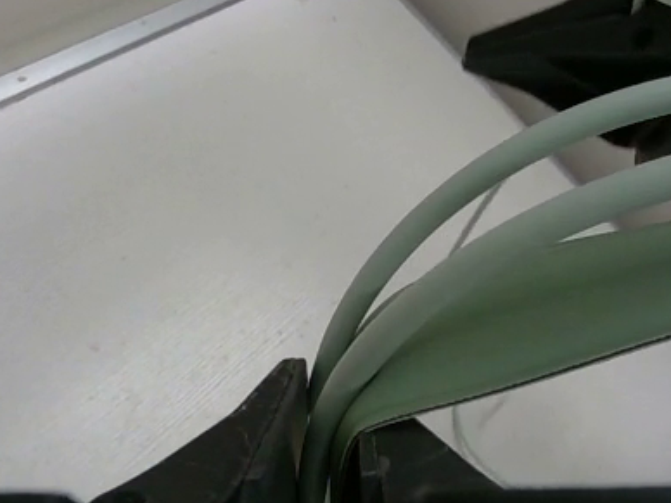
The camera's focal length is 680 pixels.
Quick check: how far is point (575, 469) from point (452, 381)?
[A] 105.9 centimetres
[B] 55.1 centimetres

[B]

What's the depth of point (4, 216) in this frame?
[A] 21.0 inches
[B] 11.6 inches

[A]

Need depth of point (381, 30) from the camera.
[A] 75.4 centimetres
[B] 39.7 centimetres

[A]

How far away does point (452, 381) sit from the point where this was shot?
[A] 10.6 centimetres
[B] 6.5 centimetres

[A]

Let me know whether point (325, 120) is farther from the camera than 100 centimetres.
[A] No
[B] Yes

[A]

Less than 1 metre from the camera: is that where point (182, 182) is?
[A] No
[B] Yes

[B]

